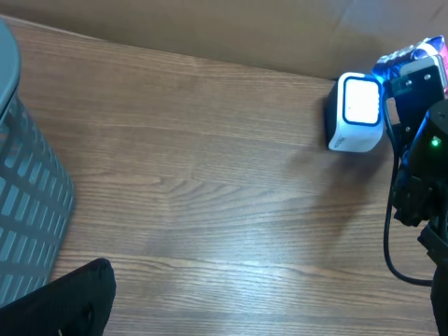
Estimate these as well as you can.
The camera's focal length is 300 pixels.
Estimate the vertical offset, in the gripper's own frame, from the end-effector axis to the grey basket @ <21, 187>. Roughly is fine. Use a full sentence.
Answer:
For the arm to point straight at the grey basket @ <21, 187>, its up/down shift in gripper coordinates is 7cm down.
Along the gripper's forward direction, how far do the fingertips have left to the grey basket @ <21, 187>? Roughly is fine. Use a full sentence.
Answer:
Along the tool axis, the grey basket @ <21, 187> sits beyond the tool tip by 18cm.
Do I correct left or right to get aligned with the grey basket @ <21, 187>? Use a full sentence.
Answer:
With respect to the fingers, the grey basket @ <21, 187> is located on the left.
